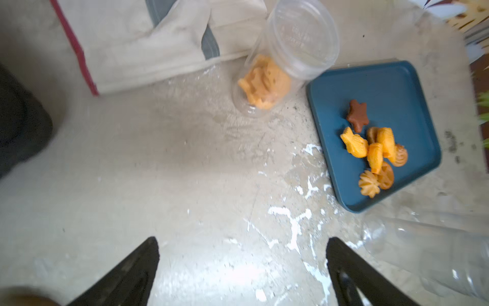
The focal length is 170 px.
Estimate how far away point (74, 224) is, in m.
0.166
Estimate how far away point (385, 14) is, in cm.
39.3
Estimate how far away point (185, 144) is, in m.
0.209
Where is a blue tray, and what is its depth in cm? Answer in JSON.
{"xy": [383, 87], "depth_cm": 34.6}
